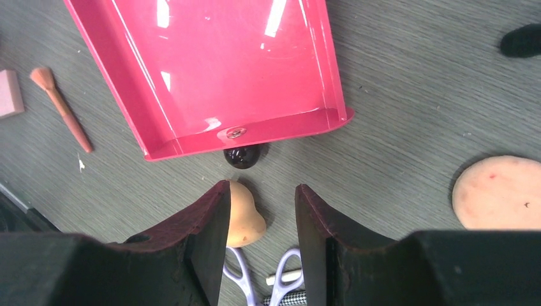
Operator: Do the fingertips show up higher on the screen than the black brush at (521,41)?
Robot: No.
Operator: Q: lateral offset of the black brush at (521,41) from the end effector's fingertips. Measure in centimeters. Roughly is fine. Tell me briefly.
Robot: About 15 cm to the right, I think.
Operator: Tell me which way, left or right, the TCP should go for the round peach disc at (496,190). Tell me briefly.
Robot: Right, that's it.
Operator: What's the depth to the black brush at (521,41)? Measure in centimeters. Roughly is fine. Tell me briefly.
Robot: 16 cm from the camera.
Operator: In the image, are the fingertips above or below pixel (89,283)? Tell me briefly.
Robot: In the image, the fingertips are above pixel (89,283).
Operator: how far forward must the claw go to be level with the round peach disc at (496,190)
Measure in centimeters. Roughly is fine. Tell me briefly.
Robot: 1 cm.
